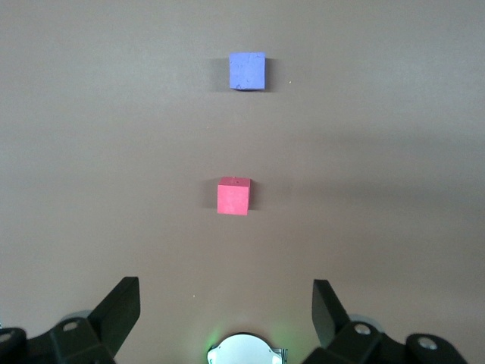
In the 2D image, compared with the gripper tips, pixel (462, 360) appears lower.
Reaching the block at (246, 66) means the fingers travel 1.3 cm right, 23.6 cm up and 36.2 cm forward.
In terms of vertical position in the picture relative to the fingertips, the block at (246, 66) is further up.
